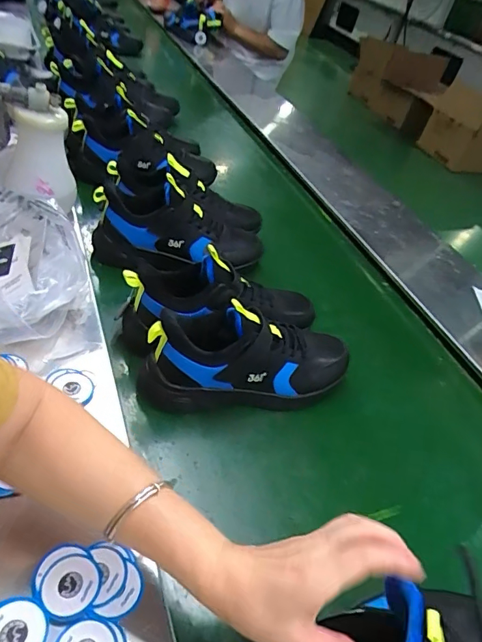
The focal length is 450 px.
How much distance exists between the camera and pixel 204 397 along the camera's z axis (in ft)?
1.90

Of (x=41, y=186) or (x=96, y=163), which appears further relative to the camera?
(x=96, y=163)

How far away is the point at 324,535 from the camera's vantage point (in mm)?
342

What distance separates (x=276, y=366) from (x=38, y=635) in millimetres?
359

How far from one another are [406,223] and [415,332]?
361mm

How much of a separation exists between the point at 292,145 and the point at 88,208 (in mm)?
651

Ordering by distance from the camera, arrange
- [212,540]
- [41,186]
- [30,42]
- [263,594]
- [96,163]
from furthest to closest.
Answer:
[30,42] → [96,163] → [41,186] → [212,540] → [263,594]

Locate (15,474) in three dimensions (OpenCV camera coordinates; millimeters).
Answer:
(-180, 123, 360)

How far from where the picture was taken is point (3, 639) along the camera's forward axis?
0.34 meters

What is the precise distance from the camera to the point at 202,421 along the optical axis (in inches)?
22.57

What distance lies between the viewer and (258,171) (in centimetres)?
121.3

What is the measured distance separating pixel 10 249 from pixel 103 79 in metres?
0.66

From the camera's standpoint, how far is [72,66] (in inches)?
42.90

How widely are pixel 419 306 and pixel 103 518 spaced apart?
2.358 feet

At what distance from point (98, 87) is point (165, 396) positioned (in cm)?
82.3

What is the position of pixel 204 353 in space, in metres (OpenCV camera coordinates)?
(-0.044, 0.039, 0.537)

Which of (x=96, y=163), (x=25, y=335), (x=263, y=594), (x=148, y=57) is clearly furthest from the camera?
(x=148, y=57)

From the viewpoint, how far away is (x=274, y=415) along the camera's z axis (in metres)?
0.62

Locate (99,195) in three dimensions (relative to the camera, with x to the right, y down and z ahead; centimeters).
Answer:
(-21.7, -19.2, 69.0)

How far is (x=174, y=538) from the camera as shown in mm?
342

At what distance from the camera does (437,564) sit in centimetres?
50.6

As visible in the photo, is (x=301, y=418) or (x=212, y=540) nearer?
(x=212, y=540)

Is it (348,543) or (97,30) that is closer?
(348,543)
